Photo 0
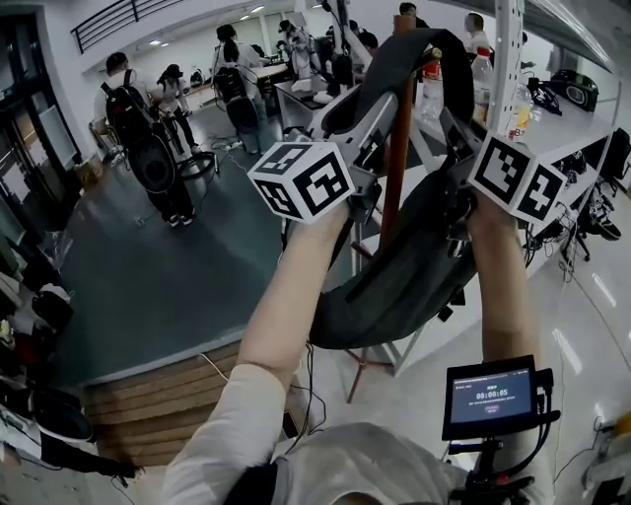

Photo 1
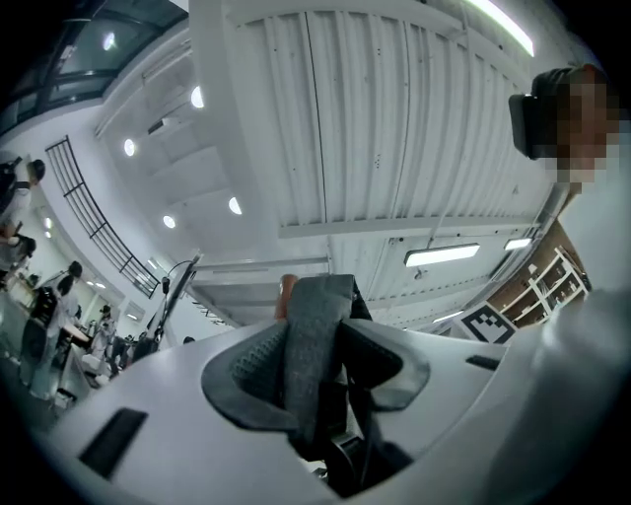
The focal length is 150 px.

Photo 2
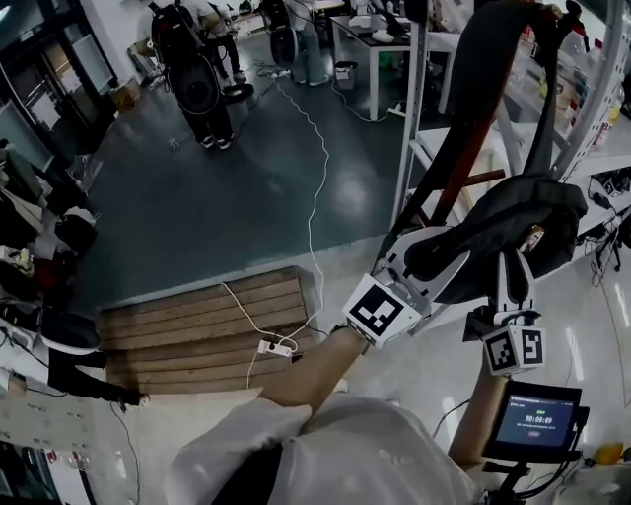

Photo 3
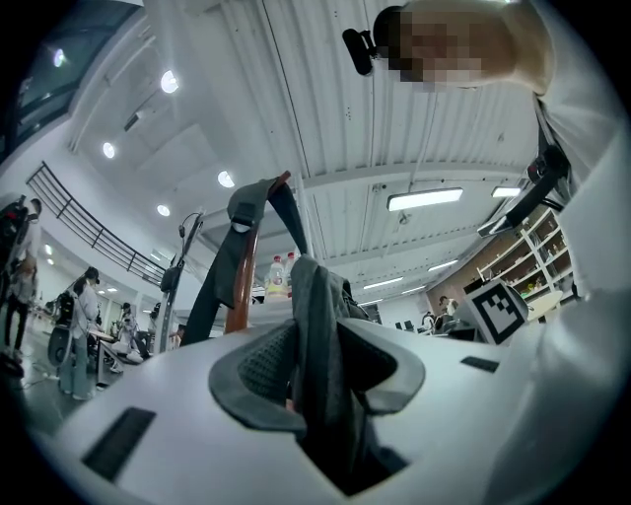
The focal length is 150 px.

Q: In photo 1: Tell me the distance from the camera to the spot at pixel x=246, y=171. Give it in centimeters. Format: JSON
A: {"result_cm": 94.0}
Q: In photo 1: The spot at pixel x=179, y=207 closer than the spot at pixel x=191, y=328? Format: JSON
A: {"result": true}
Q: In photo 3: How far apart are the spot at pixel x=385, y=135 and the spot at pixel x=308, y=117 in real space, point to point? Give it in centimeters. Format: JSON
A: {"result_cm": 77.5}
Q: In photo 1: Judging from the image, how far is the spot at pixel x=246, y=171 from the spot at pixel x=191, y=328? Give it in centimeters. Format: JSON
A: {"result_cm": 412.2}
